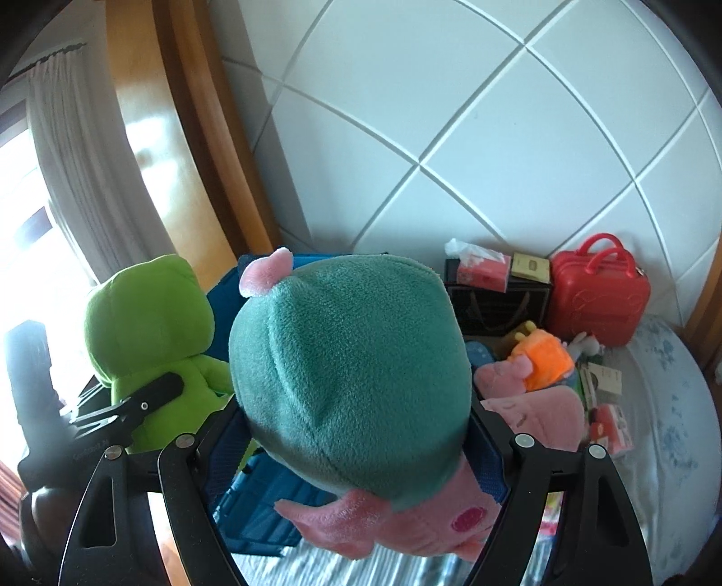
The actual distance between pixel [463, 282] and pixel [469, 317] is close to 96 millimetres.
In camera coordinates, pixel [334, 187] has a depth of 623 millimetres.
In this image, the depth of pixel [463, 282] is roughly 576 millimetres.
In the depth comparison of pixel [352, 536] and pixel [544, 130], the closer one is pixel [352, 536].
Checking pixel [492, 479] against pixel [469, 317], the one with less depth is pixel [492, 479].
